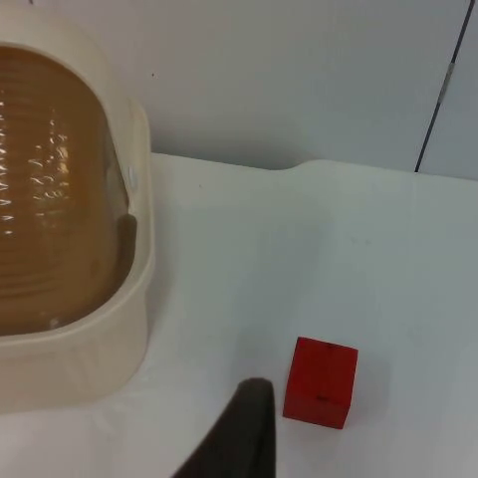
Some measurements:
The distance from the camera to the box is 0.405m.
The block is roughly 0.051m across.
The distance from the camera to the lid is 0.369m.
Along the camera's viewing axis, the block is 0.463m out.
